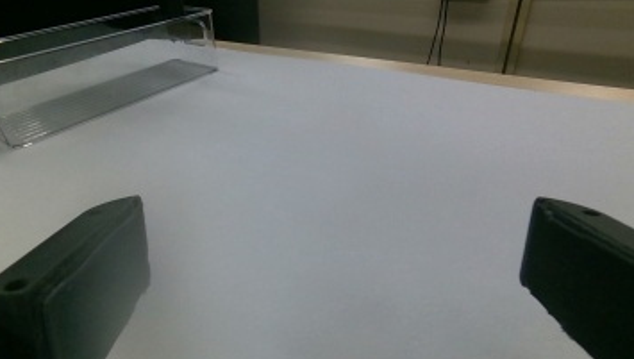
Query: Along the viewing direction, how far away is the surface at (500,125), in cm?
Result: 33.4
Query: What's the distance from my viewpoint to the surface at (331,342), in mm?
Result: 168
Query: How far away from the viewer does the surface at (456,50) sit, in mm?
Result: 1488
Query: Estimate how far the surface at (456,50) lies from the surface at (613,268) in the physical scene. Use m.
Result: 1.576
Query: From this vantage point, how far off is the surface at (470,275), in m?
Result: 0.197
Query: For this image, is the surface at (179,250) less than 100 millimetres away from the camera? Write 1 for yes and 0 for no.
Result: 0
